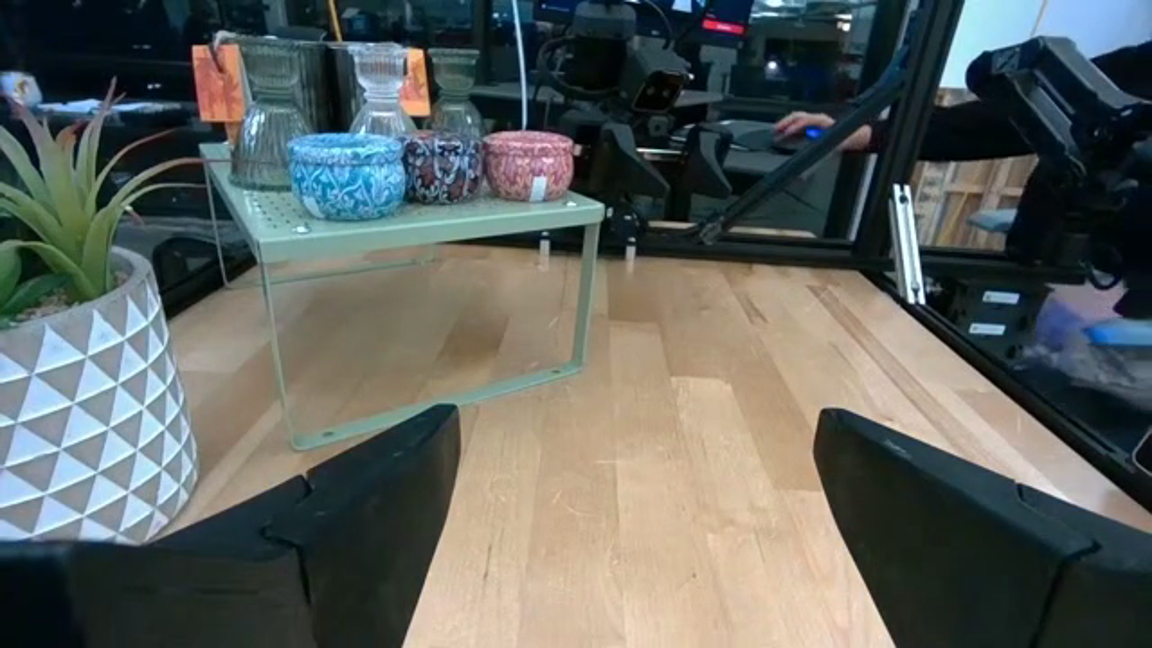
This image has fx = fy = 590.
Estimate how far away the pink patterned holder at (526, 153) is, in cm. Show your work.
Real span ≈ 5.9 cm
Edge pixels: (485, 166), (573, 166)
Apparent span = 573 - 485 = 88 px
Distance from the camera = focal length · real span / apparent span = 590 · 5.9 / 88 = 39.6 cm
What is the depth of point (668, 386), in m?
0.455
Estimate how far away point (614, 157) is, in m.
0.505
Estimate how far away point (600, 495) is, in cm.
33.8
